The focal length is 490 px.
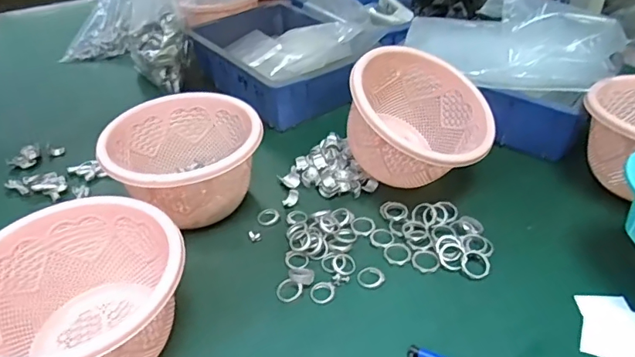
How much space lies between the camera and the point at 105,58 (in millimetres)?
806

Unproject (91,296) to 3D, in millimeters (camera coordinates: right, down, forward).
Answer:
(-192, 100, 418)

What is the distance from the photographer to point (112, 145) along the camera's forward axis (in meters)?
0.475

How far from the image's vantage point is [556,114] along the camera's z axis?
51.0 centimetres

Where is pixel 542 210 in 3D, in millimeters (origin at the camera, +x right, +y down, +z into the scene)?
(224, 32, 490)

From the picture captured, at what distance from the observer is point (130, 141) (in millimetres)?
499

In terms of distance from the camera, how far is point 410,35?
1.976 ft

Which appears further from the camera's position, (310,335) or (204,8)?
(204,8)

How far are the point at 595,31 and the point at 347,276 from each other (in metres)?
0.381

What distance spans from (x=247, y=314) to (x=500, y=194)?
286mm

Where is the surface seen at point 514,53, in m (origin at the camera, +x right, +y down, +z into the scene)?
(0.218, -0.138, 0.544)

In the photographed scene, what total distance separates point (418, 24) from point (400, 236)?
29.2 cm

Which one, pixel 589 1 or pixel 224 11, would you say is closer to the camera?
pixel 589 1

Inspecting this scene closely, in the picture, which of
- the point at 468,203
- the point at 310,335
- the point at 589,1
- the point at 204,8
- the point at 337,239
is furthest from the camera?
the point at 204,8

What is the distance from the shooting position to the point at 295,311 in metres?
0.404

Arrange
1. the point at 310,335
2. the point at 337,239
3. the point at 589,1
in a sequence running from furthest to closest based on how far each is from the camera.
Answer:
the point at 589,1 → the point at 337,239 → the point at 310,335

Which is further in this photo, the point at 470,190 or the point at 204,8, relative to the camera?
the point at 204,8

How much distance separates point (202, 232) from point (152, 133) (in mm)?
126

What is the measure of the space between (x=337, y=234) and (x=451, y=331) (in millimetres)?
133

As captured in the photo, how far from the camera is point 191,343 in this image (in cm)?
38.1

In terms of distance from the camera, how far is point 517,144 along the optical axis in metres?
0.564

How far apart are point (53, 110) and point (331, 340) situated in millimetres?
502

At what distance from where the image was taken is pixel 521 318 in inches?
15.63
